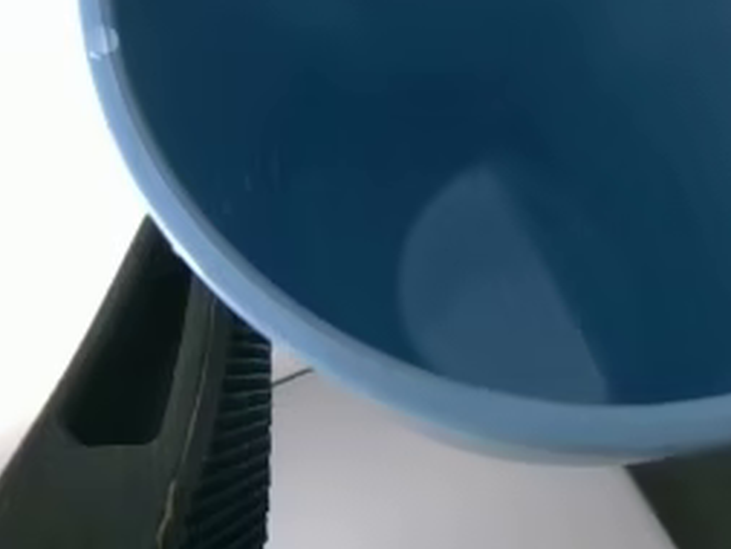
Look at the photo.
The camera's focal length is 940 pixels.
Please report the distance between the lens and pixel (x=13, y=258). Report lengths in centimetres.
Approx. 53.4 cm.
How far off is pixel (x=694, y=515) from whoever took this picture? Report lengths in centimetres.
Approx. 51.4 cm.
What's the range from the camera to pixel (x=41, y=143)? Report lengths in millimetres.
Approx. 483 mm.
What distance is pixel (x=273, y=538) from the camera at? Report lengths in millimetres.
Approx. 608 mm.
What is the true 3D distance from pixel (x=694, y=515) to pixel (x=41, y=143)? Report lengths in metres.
Approx. 0.400 m.
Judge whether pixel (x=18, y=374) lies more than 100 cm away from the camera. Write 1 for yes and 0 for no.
0
